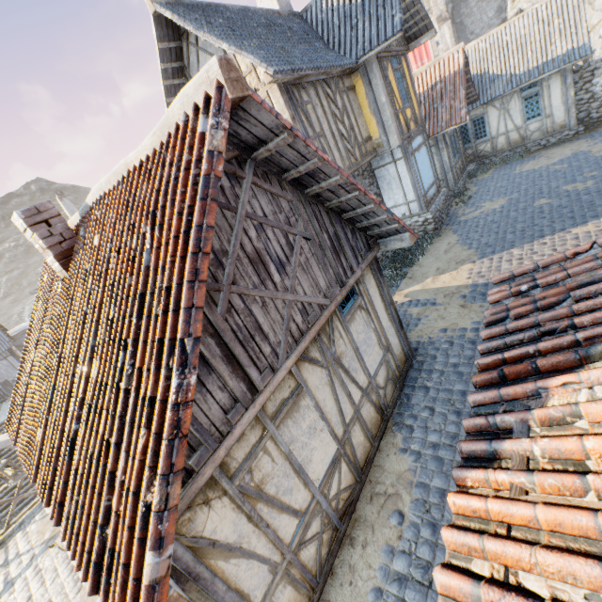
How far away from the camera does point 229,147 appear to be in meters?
3.36

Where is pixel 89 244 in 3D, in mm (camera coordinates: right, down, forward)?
(-3247, -875, 4629)

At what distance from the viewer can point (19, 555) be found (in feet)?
24.7

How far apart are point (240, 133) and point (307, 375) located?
3.21 metres

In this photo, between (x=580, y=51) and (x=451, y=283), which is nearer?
(x=451, y=283)

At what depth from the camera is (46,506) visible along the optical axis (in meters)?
3.58

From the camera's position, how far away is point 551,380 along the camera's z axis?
186 cm

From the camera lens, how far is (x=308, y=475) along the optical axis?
425 centimetres

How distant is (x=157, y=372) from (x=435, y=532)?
4.44 m

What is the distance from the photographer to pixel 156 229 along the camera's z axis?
2.86 metres

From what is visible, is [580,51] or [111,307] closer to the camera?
[111,307]

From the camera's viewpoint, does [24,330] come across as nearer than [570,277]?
No

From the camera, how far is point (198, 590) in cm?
293

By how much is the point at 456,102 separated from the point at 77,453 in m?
18.4

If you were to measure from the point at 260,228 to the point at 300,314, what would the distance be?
4.05ft

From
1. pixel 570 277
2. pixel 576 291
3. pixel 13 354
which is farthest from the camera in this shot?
pixel 13 354

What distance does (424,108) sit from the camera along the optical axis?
15.3 m

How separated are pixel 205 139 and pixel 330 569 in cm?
570

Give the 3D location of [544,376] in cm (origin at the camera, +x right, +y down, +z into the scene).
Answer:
(160, 50, 198)

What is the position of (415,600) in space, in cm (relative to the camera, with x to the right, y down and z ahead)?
(141, 371, 373)

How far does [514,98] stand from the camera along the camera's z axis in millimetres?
16203

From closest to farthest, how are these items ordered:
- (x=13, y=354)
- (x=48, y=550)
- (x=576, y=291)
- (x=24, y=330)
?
(x=576, y=291), (x=48, y=550), (x=13, y=354), (x=24, y=330)

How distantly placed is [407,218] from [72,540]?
13.8 metres
